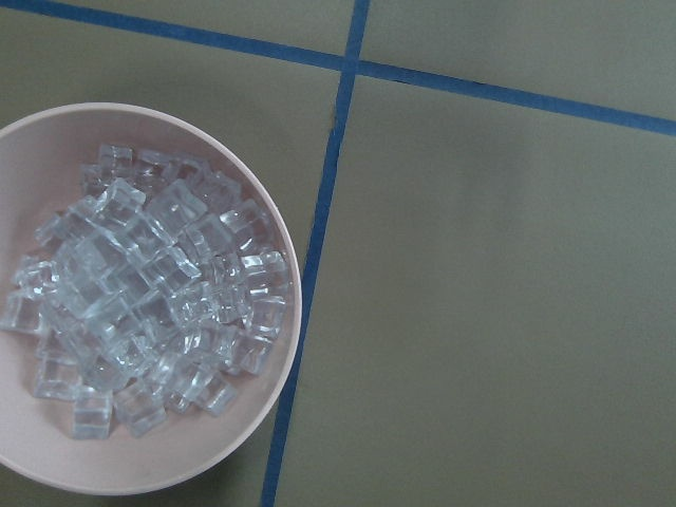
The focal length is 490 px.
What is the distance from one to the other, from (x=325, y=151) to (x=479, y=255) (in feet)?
0.424

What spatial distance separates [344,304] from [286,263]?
0.264 ft

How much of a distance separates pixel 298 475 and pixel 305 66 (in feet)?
0.948

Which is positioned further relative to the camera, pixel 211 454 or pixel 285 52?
pixel 285 52

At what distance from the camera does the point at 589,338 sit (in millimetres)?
346

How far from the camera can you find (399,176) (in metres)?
0.340

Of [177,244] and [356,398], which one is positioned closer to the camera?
[177,244]

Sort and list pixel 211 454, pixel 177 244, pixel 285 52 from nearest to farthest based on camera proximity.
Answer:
1. pixel 211 454
2. pixel 177 244
3. pixel 285 52

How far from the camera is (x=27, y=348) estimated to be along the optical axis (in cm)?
30.0

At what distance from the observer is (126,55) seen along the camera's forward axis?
33.6cm

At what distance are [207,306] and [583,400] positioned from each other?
269 mm

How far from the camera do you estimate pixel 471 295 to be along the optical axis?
34.4 centimetres

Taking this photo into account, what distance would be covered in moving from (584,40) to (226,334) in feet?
1.018

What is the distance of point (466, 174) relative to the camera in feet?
1.116

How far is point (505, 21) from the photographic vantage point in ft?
1.101

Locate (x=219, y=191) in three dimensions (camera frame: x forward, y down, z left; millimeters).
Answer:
(290, -36, 71)

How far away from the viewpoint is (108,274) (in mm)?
285

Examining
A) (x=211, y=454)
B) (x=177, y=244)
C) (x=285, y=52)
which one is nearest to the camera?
(x=211, y=454)

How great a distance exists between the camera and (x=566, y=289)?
0.344m

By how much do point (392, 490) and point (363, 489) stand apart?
0.020m

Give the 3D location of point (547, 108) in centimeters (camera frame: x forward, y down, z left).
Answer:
(33.8, -10.0, -14.4)

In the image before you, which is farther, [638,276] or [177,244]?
[638,276]

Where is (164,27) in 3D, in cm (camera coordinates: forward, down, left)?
(33.5, -15.4, 12.0)
